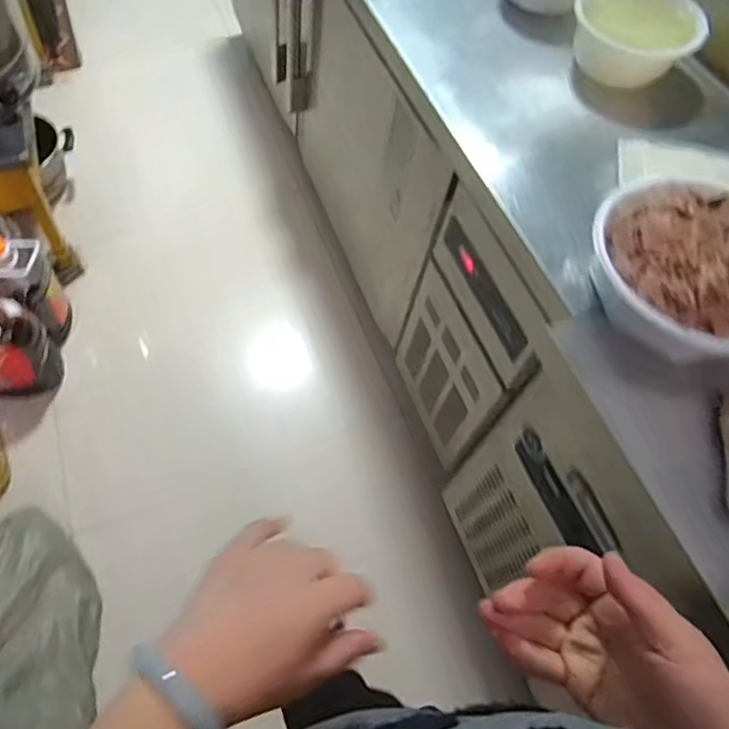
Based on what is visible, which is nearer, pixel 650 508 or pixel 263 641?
pixel 263 641

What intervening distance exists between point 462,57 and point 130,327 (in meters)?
1.337

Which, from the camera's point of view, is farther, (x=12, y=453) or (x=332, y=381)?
(x=332, y=381)

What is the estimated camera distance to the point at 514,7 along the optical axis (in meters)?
1.096

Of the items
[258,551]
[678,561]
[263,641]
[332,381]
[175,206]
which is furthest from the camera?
[175,206]

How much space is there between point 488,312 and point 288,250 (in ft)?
2.941

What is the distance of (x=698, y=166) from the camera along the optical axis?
0.884 meters

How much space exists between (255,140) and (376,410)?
1.085 meters

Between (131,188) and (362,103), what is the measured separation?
110.9 cm

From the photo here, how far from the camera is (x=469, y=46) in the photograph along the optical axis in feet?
3.305

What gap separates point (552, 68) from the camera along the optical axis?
0.996 metres

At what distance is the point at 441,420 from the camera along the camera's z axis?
4.166ft

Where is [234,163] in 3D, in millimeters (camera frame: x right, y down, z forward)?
(-462, -717, 2079)

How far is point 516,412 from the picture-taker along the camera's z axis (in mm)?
952

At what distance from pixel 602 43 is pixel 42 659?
1421 mm

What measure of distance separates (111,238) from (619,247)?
1670 millimetres

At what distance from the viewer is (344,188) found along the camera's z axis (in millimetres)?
1491

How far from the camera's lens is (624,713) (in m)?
0.391

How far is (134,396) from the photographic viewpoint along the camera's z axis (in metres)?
1.878

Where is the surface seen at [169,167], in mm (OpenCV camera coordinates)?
(-705, -716, 2094)

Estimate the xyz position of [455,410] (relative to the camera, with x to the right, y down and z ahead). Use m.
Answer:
(0.162, 0.079, 1.195)

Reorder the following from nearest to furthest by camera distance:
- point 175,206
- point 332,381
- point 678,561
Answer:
point 678,561
point 332,381
point 175,206
